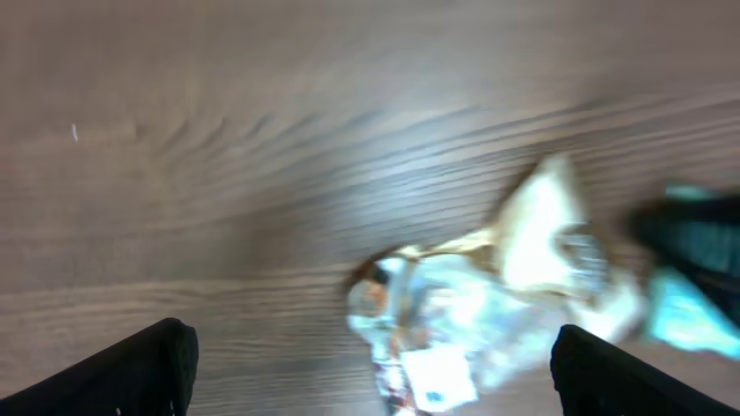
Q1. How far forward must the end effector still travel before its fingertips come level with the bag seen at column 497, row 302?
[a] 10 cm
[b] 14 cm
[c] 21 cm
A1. [b] 14 cm

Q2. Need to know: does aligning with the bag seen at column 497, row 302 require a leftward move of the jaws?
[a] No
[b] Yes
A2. [a] No

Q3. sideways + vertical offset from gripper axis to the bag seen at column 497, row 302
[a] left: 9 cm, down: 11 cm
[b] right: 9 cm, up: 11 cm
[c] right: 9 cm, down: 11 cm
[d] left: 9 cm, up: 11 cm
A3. [c] right: 9 cm, down: 11 cm

